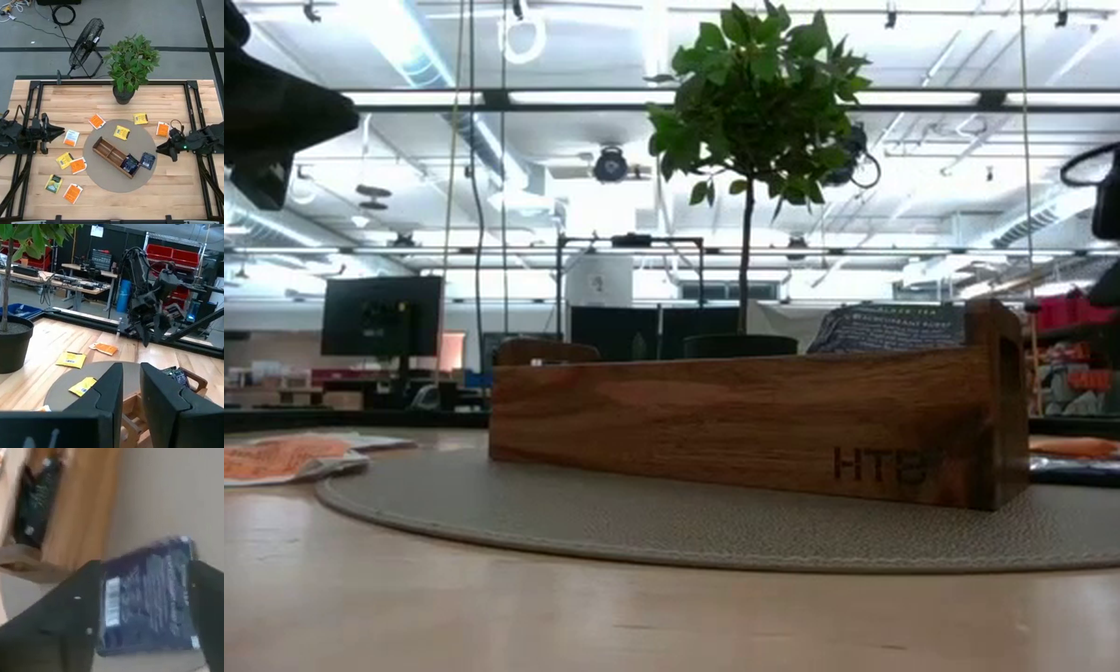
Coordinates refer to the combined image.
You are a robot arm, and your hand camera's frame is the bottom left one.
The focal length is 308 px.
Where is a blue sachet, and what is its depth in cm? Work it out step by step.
Position in the image: (144, 596)
Opposite edges: (143, 548), (148, 651)
Size in pixels = √((148 − 143)² + (651 − 548)²) = 103 px
Actual size ≈ 6.1 cm
Depth = focal length × actual size ÷ size in pixels = 308 × 6.1 ÷ 103 = 18.2 cm
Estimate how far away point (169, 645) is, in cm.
15.9
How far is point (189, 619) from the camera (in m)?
0.157
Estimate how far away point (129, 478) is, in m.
0.248
